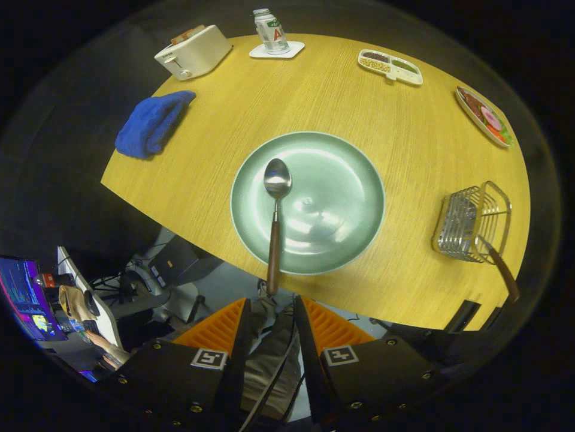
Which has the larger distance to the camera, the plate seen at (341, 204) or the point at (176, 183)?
the point at (176, 183)
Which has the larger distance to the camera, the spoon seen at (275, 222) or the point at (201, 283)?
the point at (201, 283)
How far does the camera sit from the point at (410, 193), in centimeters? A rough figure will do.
25 cm
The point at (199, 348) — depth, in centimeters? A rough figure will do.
6 cm
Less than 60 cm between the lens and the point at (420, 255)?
yes
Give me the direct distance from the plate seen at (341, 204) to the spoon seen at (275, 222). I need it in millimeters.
94 mm
